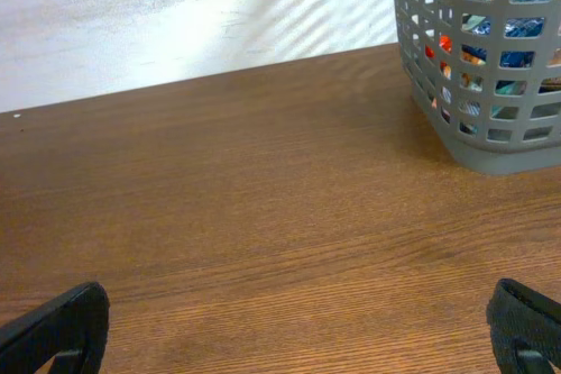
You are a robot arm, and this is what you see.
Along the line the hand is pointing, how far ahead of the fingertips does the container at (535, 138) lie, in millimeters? 212 mm or so.
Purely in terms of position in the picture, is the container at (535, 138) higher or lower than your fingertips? The container at (535, 138) is higher in the picture.
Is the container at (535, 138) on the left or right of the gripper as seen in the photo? Confirmed: right.
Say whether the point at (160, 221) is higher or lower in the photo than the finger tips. The point at (160, 221) is higher in the photo.
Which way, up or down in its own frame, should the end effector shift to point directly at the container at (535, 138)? Go down.
